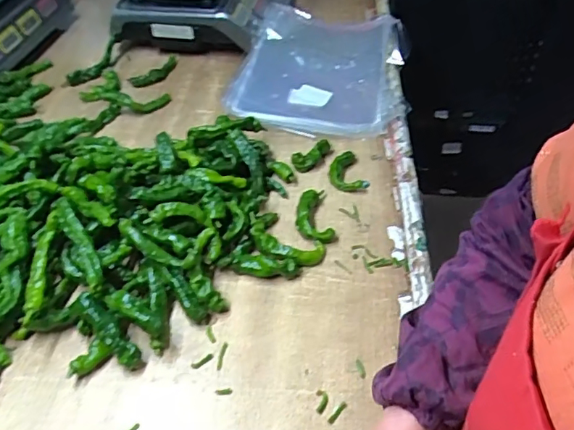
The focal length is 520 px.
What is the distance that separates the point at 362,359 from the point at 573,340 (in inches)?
14.97

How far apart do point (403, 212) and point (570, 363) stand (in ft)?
1.677

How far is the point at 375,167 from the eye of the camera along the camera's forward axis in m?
0.838

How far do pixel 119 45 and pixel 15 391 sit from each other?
2.767 ft

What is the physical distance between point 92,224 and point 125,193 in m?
0.059

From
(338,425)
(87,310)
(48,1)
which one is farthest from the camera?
(48,1)

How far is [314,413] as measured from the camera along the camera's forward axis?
54.5 cm

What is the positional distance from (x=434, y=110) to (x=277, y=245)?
1.174 m

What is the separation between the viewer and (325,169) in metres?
0.841

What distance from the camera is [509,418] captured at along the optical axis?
26.9 cm

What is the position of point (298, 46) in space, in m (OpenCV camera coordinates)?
(0.025, -0.357, 1.107)

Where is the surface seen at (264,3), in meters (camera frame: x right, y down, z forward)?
(-0.052, -0.484, 1.197)

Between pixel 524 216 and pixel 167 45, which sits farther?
pixel 167 45

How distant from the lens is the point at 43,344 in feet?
2.049

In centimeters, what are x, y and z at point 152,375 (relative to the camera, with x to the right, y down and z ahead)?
(-15.1, 18.1, 58.9)

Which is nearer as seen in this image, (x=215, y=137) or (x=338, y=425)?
(x=338, y=425)

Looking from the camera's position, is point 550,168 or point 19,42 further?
point 19,42

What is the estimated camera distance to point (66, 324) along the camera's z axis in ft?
2.053

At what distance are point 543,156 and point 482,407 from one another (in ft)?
0.605

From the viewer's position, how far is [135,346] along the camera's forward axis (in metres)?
0.581

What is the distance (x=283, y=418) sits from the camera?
0.545 m

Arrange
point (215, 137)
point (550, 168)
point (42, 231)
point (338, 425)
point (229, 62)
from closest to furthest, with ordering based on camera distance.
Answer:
1. point (550, 168)
2. point (338, 425)
3. point (42, 231)
4. point (215, 137)
5. point (229, 62)

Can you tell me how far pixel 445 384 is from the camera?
340 millimetres
